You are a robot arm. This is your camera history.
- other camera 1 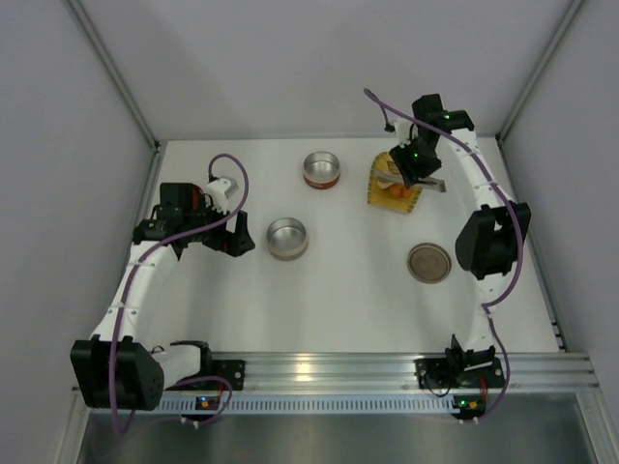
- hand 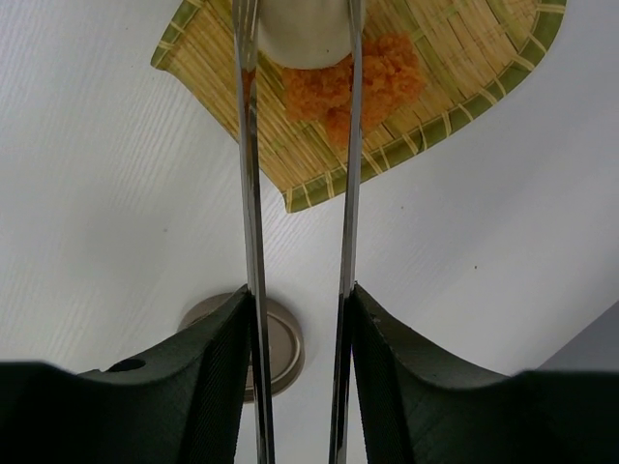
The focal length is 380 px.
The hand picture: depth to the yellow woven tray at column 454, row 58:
9.3in
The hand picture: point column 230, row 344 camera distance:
3.8in
